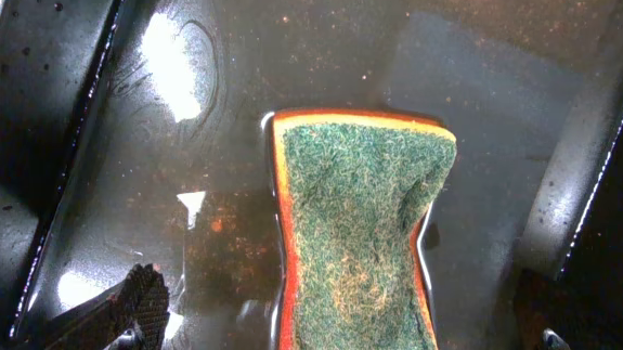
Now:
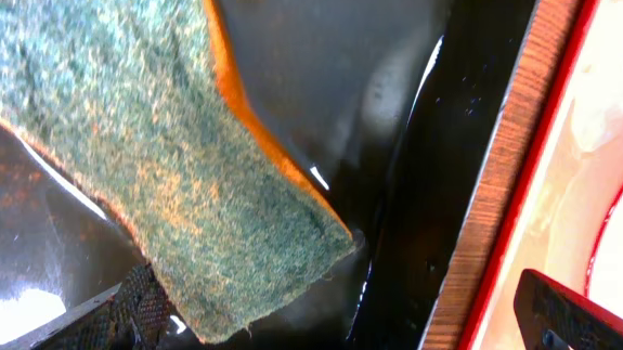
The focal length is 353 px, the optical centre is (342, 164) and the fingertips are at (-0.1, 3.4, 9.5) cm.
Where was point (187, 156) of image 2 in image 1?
[379, 265]
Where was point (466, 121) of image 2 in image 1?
out of view
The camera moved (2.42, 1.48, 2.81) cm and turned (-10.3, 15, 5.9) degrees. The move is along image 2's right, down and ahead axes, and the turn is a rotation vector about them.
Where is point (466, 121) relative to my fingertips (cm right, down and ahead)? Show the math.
In image 1: out of view, so can't triangulate
Estimated depth ~ 11.0 cm
Right of the camera = (x - centre x) * depth / focal length = (466 - 342) * 11.0 / 353 = 3.9 cm
Down from the camera = (y - centre y) * depth / focal length = (121 - 164) * 11.0 / 353 = -1.3 cm
Offset = (right, down, depth) - fingertips = (3.9, -1.3, 11.0) - (-0.1, 3.4, 9.5) = (4.0, -4.7, 1.5) cm
Between the fingers? no
